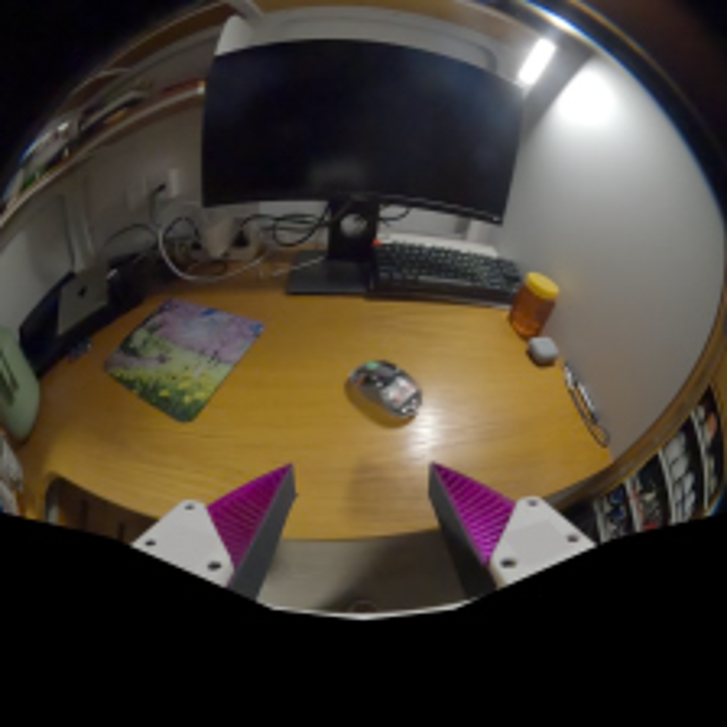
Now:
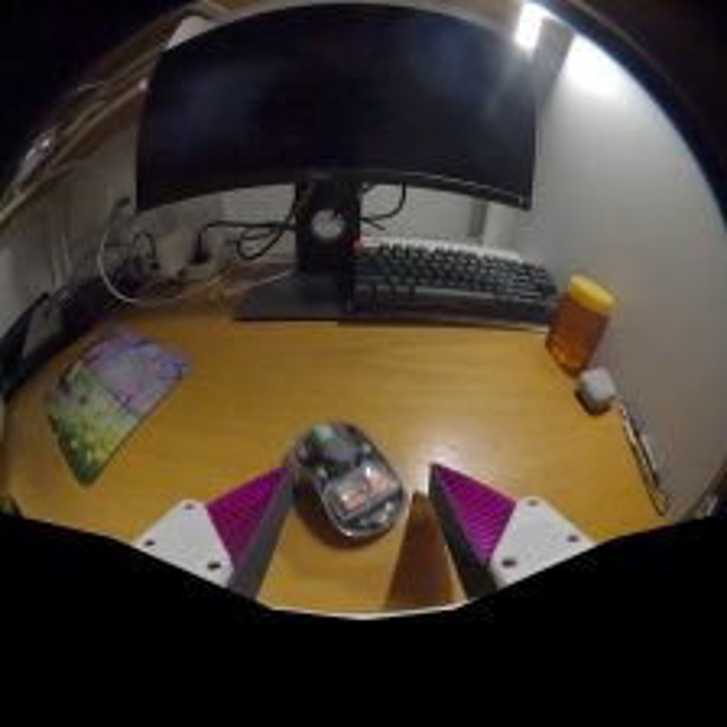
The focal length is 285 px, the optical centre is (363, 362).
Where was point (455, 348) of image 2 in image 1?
[444, 318]
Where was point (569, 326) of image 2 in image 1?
[525, 307]
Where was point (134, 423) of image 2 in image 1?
[229, 369]
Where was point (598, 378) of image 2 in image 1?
[544, 342]
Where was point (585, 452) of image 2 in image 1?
[531, 388]
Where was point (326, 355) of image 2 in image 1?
[361, 320]
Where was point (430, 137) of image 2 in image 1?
[435, 173]
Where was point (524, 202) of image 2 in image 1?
[497, 220]
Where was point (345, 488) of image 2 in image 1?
[391, 390]
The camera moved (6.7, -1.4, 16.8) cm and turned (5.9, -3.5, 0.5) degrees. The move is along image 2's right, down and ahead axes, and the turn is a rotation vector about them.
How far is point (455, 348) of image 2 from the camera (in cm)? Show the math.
In image 1: (444, 318)
Lens distortion: small
Corrected for the turn = (444, 318) rotated by (-5.9, 3.5, -0.5) degrees = (462, 346)
Shift in x = 462 - 455 = 7 px, too small to triangulate
Depth: about 34.0 cm
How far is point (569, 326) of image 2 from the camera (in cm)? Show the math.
In image 1: (525, 307)
Lens distortion: too large to triangulate
Depth: about 30.5 cm
